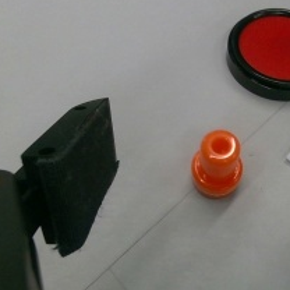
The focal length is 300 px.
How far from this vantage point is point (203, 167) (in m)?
0.143

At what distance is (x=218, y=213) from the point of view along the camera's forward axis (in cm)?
15.1

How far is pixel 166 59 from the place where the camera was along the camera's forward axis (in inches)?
7.92

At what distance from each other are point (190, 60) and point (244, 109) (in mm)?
51

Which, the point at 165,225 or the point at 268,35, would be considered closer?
the point at 165,225

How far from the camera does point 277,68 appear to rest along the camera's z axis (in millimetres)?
173

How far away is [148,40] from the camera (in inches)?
8.29

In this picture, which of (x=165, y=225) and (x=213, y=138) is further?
(x=165, y=225)

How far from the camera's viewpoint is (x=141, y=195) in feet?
0.528

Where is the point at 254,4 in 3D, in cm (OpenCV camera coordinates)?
(8.1, -10.5, 21.6)

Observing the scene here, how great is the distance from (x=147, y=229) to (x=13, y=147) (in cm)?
9.0

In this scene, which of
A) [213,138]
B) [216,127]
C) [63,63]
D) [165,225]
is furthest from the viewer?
[63,63]

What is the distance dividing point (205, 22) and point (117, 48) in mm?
65

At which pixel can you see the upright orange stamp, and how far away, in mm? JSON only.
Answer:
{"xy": [218, 165], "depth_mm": 130}

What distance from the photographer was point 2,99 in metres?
0.201

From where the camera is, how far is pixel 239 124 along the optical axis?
172 millimetres

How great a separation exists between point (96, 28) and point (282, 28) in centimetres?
12.7

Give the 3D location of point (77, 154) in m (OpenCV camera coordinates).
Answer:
(-0.018, 0.002, 0.087)
